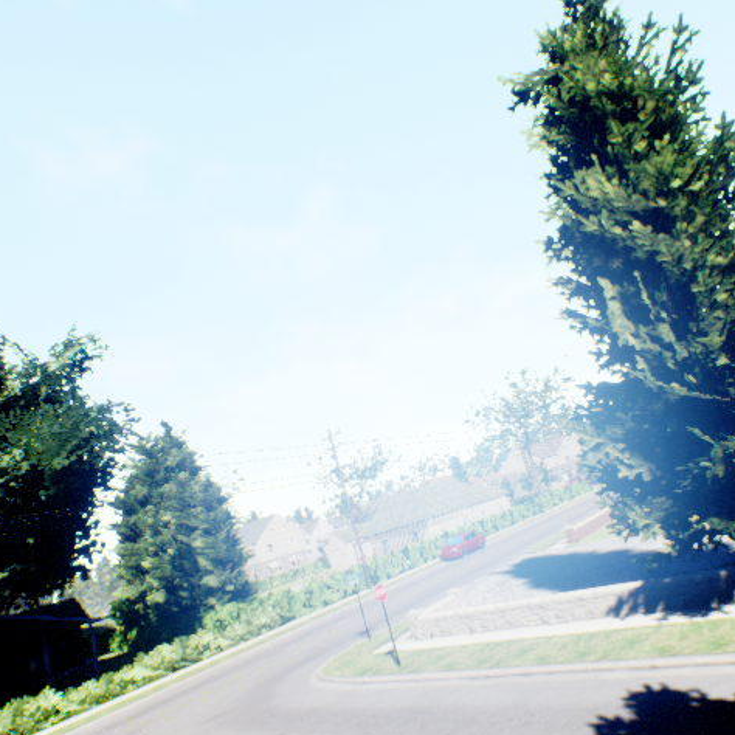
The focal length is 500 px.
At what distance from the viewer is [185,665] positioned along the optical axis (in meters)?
25.3

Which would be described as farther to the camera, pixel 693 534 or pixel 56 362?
pixel 56 362

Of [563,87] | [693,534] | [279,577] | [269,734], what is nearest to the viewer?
[693,534]

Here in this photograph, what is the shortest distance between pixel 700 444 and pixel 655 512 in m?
2.61

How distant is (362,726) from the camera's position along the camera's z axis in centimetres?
1009

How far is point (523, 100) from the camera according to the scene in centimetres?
1501

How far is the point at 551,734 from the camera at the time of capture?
23.7ft

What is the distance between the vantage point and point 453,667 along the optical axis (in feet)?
38.3

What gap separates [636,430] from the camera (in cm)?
1101

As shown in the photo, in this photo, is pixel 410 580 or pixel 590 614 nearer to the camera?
pixel 590 614

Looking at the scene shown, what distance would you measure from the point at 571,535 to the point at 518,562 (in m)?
3.52

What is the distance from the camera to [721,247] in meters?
10.9

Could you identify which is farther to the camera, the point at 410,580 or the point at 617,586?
the point at 410,580

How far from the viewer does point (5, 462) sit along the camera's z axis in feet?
76.7

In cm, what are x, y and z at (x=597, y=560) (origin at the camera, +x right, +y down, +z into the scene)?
(984, 828, 1961)

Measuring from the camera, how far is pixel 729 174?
11546 millimetres

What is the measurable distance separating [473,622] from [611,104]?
14928 mm

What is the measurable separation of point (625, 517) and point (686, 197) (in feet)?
25.0

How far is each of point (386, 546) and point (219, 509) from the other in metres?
27.1

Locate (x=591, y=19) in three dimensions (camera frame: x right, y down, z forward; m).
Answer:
(5.97, -9.07, 13.63)

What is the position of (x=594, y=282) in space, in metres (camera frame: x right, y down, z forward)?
(6.31, -2.28, 13.51)

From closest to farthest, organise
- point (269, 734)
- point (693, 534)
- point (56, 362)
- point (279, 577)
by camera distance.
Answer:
1. point (693, 534)
2. point (269, 734)
3. point (56, 362)
4. point (279, 577)

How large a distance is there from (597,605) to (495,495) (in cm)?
6052
